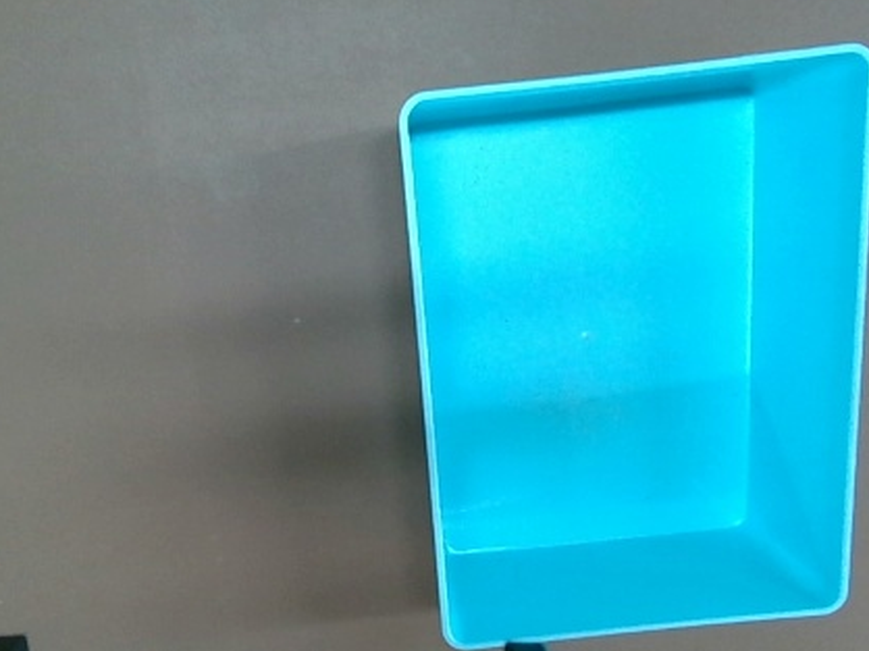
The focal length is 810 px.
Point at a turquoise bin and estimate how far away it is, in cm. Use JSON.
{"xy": [635, 346], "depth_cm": 53.5}
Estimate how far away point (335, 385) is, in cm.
54.5
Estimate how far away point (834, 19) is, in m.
0.485
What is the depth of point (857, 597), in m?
0.581
